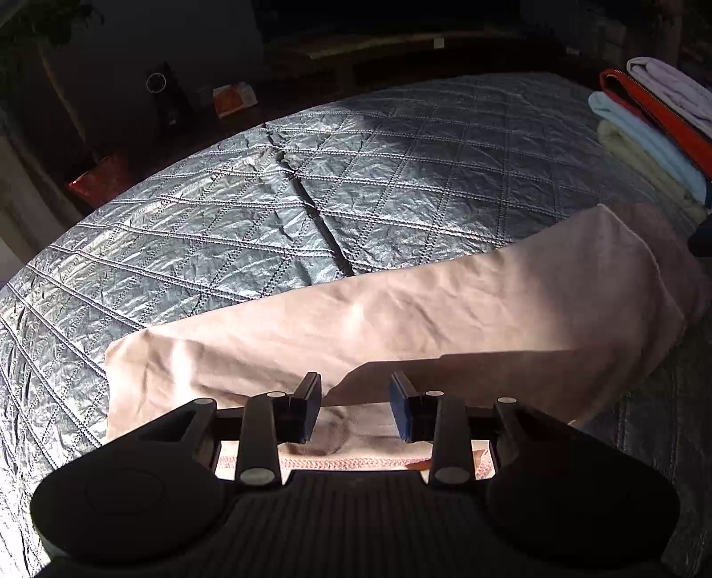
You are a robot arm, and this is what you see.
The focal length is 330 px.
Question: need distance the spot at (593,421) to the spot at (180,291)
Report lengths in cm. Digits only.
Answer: 30.8

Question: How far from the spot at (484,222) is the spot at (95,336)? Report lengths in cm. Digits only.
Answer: 35.3

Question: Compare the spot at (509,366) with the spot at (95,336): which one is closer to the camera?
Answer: spot at (509,366)

